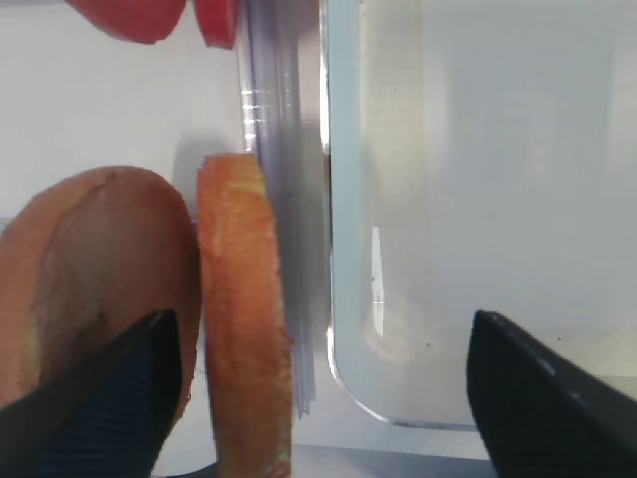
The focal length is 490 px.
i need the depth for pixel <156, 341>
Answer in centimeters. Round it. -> 11 cm or so.
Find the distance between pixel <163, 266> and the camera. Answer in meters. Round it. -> 0.16 m, roughly.
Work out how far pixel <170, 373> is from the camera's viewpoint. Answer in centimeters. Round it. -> It's roughly 12 cm from the lens.
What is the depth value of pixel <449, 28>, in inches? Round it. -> Approximately 6 in.
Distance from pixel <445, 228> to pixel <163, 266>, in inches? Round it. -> Straight line: 4 in.
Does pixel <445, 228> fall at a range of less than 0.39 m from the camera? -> Yes
